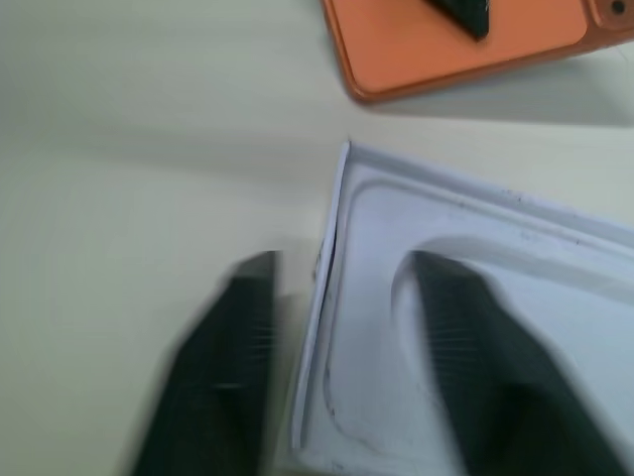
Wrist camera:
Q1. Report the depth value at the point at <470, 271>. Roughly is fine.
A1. That's 3 in.

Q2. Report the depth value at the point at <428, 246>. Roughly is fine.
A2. That's 4 in.

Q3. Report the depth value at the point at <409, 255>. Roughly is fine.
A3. That's 4 in.

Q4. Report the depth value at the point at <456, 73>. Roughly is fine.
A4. That's 6 in.

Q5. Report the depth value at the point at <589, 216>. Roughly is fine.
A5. That's 5 in.

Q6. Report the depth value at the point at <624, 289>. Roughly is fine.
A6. That's 5 in.

